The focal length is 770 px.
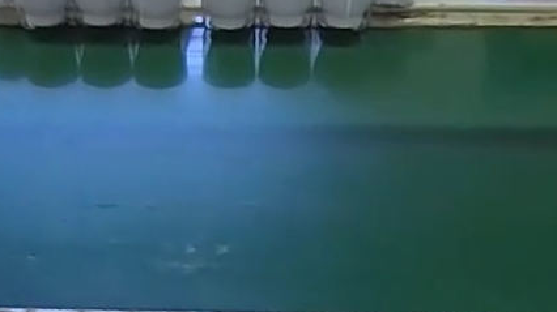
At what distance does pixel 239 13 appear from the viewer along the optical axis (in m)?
0.80

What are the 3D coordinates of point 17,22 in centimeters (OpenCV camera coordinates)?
(-27.8, -14.2, 79.4)

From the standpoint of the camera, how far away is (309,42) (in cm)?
83.4

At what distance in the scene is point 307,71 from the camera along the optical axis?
2.775 feet

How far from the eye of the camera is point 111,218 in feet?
1.86

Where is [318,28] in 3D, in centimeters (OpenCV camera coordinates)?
(4.3, -13.9, 82.5)

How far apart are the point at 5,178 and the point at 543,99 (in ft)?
1.86

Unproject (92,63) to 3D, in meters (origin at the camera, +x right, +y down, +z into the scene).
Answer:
(-0.205, -0.102, 0.827)

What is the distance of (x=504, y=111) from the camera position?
0.86m

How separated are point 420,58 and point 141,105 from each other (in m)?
0.31

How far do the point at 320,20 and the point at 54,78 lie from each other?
30.0 centimetres

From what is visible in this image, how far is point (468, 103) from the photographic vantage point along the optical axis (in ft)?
2.83

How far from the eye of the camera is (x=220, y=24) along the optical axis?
2.647 ft

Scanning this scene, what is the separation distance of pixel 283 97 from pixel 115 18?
202 millimetres

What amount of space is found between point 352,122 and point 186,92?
0.618 feet

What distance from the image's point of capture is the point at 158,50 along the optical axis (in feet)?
2.71

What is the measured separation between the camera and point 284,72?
84.3 cm
